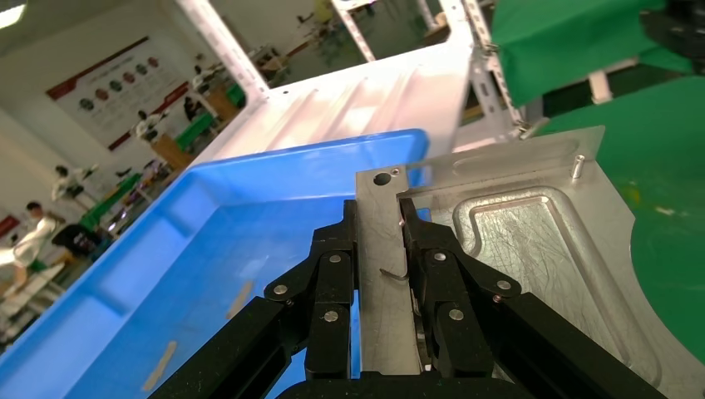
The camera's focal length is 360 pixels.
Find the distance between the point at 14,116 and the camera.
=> 473 cm
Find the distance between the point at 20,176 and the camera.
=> 470 cm
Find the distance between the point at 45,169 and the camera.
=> 491 cm
